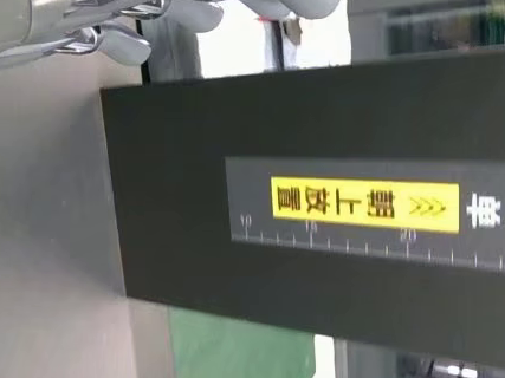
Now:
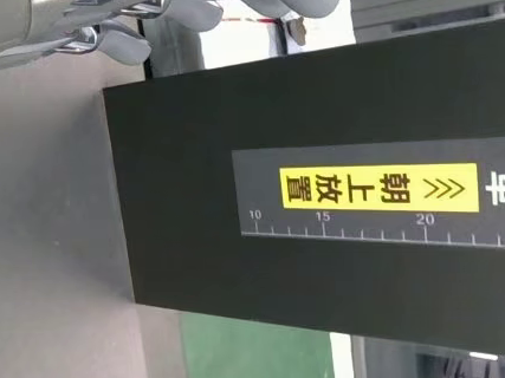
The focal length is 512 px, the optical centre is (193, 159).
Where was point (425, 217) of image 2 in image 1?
[408, 234]
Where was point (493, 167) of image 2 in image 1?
[475, 189]
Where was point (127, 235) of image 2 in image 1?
[120, 233]
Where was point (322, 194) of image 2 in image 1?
[311, 205]
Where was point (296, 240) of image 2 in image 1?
[284, 248]
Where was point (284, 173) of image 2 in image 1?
[275, 182]
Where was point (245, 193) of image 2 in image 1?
[236, 199]
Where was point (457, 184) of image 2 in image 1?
[439, 204]
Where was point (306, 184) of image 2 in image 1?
[296, 195]
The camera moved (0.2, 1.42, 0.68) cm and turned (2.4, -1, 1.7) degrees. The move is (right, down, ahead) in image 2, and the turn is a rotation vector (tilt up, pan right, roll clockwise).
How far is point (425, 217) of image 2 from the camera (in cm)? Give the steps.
Same point in image 1: (408, 234)
Lens distortion: small
Corrected for the turn = (408, 234) rotated by (-2.4, 1, -1.7) degrees = (423, 250)
Parallax in y = 250 - 217 = 33 px
Pixels from centre = 250 - 159 = 91 px
Depth = (focal length * move down - pixels from centre * move ahead) / parallax = (512 * 1.42 - 91 * 0.68) / 33 = (727.04 - 61.88) / 33 = 665.16 / 33 = 20.2 cm
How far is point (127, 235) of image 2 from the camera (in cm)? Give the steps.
Same point in image 1: (120, 233)
Lens distortion: small
Corrected for the turn = (120, 233) rotated by (-2.4, 1, -1.7) degrees = (131, 257)
Parallax in y = 257 - 235 = 22 px
Pixels from centre = 257 - 159 = 98 px
Depth = (focal length * move down - pixels from centre * move ahead) / parallax = (512 * 1.42 - 98 * 0.68) / 22 = (727.04 - 66.64) / 22 = 660.4 / 22 = 30.0 cm
